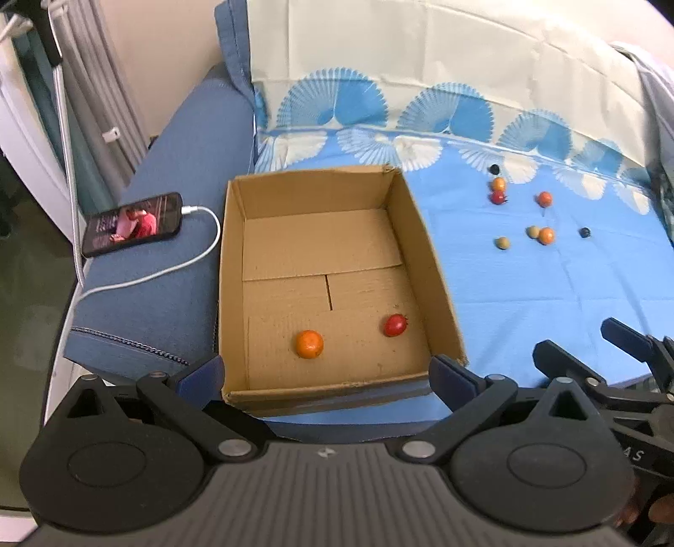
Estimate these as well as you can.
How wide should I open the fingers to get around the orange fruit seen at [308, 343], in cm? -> 3.9 centimeters
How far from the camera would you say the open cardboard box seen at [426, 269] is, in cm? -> 42.9 centimeters
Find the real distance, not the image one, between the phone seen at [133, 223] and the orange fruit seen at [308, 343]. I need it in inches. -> 11.6 inches
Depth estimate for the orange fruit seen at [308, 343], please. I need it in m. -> 0.408 meters
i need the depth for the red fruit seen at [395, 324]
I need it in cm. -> 43.2 centimeters
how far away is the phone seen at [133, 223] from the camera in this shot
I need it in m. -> 0.365 meters
